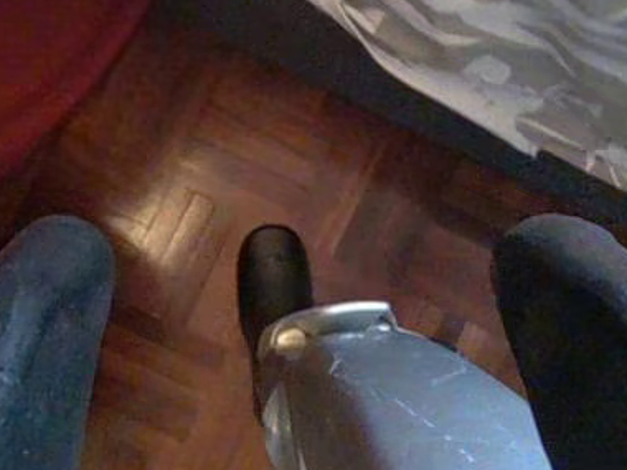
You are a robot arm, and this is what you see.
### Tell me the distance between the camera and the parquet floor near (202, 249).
65 cm

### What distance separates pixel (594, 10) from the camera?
33 cm

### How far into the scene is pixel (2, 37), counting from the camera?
46 cm

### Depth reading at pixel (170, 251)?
65 cm

